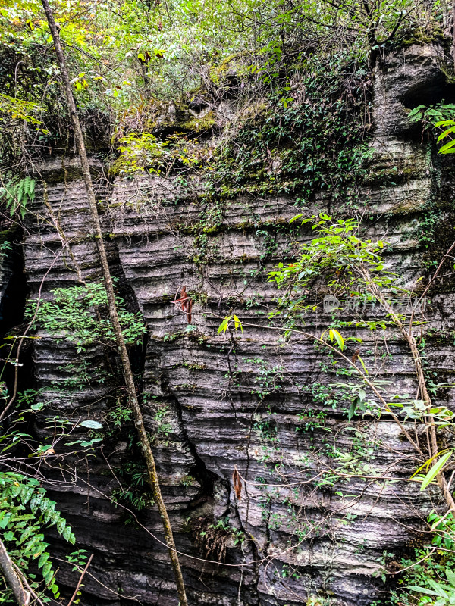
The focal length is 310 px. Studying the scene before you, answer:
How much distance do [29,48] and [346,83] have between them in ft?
16.8

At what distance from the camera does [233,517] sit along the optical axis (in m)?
4.29

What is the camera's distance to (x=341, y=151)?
381 cm

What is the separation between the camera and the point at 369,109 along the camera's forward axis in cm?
369

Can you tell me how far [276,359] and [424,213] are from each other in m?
2.43

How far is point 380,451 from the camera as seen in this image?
3.45m

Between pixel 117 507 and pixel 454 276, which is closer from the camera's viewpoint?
pixel 454 276

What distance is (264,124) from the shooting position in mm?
4312

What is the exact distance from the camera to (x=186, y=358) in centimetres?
467

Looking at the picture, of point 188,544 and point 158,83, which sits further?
point 158,83

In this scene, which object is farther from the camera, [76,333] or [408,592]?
[76,333]

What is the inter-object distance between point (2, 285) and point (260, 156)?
5.03 meters

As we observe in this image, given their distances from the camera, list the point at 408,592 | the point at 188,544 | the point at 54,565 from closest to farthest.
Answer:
the point at 408,592 → the point at 188,544 → the point at 54,565

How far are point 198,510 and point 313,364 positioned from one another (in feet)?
9.25

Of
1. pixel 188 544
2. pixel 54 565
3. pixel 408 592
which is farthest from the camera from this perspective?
pixel 54 565

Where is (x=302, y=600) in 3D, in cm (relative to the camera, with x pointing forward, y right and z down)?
(366, 88, 350)

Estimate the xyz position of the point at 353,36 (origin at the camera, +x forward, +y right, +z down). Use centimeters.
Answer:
(379, 154, -325)

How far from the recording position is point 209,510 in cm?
450

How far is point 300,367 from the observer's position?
397 centimetres

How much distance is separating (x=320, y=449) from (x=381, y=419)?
2.67 ft

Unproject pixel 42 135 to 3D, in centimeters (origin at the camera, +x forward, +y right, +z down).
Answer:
(544, -323, -292)

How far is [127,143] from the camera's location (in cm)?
545

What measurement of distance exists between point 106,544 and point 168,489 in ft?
4.98
